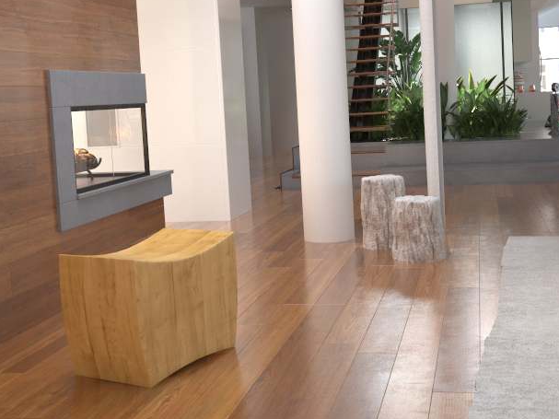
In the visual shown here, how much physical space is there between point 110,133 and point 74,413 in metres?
2.06

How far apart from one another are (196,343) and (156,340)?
0.22 meters

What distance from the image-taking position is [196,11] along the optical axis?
6143 mm

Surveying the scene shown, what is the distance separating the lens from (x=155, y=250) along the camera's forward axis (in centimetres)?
302

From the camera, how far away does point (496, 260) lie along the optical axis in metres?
4.32

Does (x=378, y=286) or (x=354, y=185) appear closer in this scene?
(x=378, y=286)

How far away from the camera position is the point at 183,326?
2.85 metres

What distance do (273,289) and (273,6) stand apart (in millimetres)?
9371

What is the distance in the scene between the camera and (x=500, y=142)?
824cm

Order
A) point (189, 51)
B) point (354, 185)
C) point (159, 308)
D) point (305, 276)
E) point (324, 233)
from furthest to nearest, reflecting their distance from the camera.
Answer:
point (354, 185), point (189, 51), point (324, 233), point (305, 276), point (159, 308)

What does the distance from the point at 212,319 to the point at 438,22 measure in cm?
663

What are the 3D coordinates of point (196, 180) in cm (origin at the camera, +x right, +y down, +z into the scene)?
(-64, -22, 634)

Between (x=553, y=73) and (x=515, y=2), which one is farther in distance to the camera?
(x=553, y=73)

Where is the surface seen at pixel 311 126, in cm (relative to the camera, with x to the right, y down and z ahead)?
(20, -52, 506)

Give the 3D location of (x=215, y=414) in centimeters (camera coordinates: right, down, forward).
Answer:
(-18, 60, 246)

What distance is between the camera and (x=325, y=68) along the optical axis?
196 inches

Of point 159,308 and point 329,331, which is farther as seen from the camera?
point 329,331

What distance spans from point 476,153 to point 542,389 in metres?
6.10

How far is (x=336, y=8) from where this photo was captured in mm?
4980

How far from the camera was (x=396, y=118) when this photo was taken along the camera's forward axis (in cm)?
901

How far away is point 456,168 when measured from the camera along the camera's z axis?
780 centimetres

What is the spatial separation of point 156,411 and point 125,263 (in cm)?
47

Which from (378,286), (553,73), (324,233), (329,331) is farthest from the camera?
(553,73)
